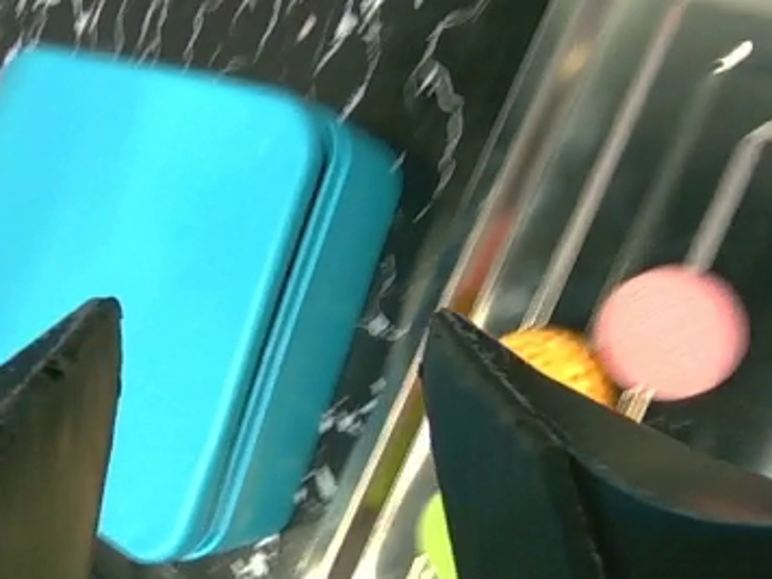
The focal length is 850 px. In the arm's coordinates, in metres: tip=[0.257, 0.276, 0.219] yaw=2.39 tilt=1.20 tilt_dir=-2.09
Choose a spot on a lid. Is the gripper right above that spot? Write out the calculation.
Lid: pixel (142, 185)
Where the gripper would land: (553, 389)
Error right in the image ≈ -0.140 m
Error up in the image ≈ 0.084 m
Image right, in the arm's axes = (cos(yaw), sin(yaw)) = (cos(2.39), sin(2.39)) = (-0.731, 0.683)
Image up, in the arm's axes = (-sin(yaw), cos(yaw)) = (-0.683, -0.731)
Move = error right · image right + error up · image up = -0.140 · (-0.731, 0.683) + 0.084 · (-0.683, -0.731) = (0.045, -0.157) m
Goal = tip + move = (0.257, 0.276) + (0.045, -0.157) = (0.302, 0.119) m
Distance to move = √(0.045² + (-0.157)²) = 0.163 m
Lined up (within 0.02 m)? 0.163 ≥ 0.02, so no
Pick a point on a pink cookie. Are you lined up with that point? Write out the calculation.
Pink cookie: pixel (671, 328)
Where the gripper would land: (553, 389)
Error right in the image ≈ 0.044 m
Error up in the image ≈ 0.019 m
Image right, in the arm's axes = (cos(yaw), sin(yaw)) = (cos(2.39), sin(2.39)) = (-0.731, 0.683)
Image up, in the arm's axes = (-sin(yaw), cos(yaw)) = (-0.683, -0.731)
Move = error right · image right + error up · image up = 0.044 · (-0.731, 0.683) + 0.019 · (-0.683, -0.731) = (-0.045, 0.016) m
Goal = tip + move = (0.257, 0.276) + (-0.045, 0.016) = (0.212, 0.292) m
Distance to move = √((-0.045)² + 0.016²) = 0.048 m
Lined up (within 0.02 m)? 0.048 ≥ 0.02, so no
